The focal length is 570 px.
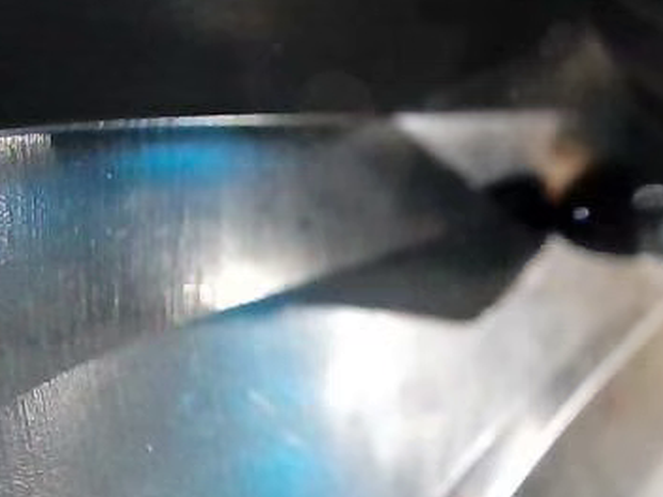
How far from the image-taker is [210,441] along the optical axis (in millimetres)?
126

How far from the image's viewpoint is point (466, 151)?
0.16 m

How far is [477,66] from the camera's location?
0.15 metres

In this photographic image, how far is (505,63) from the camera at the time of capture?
0.500 feet

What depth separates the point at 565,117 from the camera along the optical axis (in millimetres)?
171

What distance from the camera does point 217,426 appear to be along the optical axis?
0.417 ft

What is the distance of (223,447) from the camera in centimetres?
12.7

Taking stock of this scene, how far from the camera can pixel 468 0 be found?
0.441 ft
